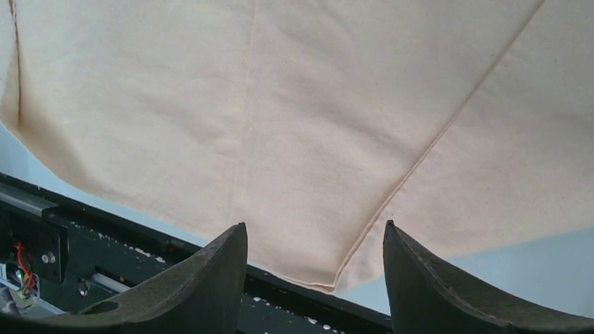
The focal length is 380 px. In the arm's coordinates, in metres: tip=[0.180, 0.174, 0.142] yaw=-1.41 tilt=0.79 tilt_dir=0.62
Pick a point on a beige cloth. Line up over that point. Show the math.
Beige cloth: pixel (230, 100)
Spot straight below the gripper: (391, 180)
Gap right in the picture ≈ -0.131 m
Gap up in the picture ≈ 0.056 m
Picture right, in the arm's axes = (cos(yaw), sin(yaw)) = (cos(-1.41), sin(-1.41)) = (0.160, -0.987)
Picture up, in the arm's axes = (-sin(yaw), cos(yaw)) = (0.987, 0.160)
Move = gap right × picture right + gap up × picture up = -0.131 × (0.160, -0.987) + 0.056 × (0.987, 0.160) = (0.034, 0.138) m
Goal = tip + move = (0.180, 0.174) + (0.034, 0.138) = (0.214, 0.312) m
Length of the move = √(0.034² + 0.138²) = 0.142 m
Already lined up (within 0.02 m)? 0.142 ≥ 0.02, so no
